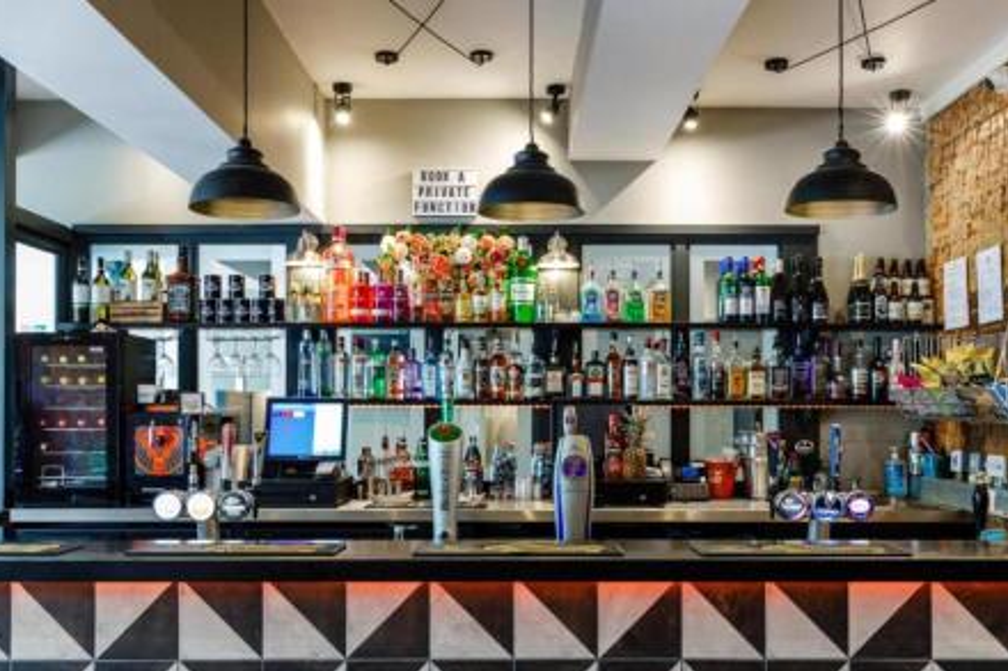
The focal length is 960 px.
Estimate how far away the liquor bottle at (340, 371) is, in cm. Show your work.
Opposite edges: (341, 336), (341, 398)
Physical size ~ 33.8 cm
Apparent size = 398 - 336 = 62 px
Depth = focal length * physical size / apparent size = 960 * 33.8 / 62 = 523.4 cm
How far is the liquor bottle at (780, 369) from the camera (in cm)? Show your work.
Opposite edges: (778, 346), (779, 400)
Physical size ~ 29.5 cm
Apparent size = sqrt((779 - 778)**2 + (400 - 346)**2) = 54 px
Depth = focal length * physical size / apparent size = 960 * 29.5 / 54 = 524.4 cm
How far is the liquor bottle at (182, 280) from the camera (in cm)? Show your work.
Opposite edges: (181, 247), (180, 322)
Physical size ~ 39.9 cm
Apparent size = sqrt((181 - 180)**2 + (322 - 247)**2) = 75 px
Depth = focal length * physical size / apparent size = 960 * 39.9 / 75 = 510.7 cm
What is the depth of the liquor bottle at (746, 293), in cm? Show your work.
Opposite edges: (745, 257), (747, 321)
Physical size ~ 35.1 cm
Apparent size = sqrt((747 - 745)**2 + (321 - 257)**2) = 64 px
Depth = focal length * physical size / apparent size = 960 * 35.1 / 64 = 526.5 cm
